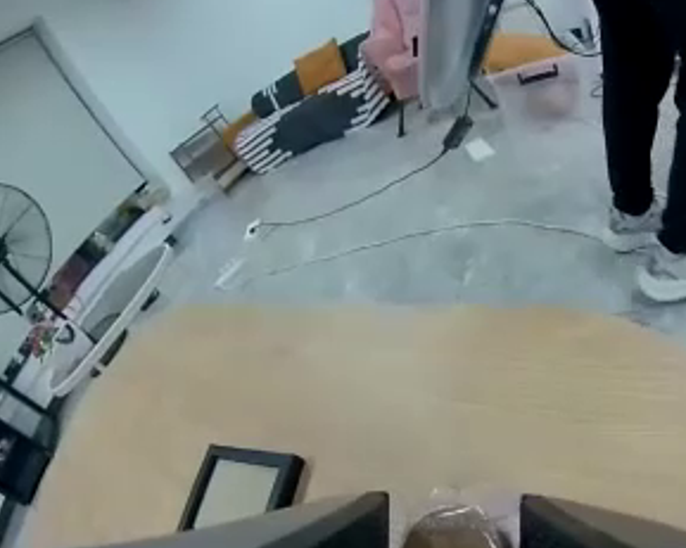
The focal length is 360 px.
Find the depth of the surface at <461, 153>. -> about 5.4 feet
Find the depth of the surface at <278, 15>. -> about 10.9 feet
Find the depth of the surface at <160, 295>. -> about 9.1 feet
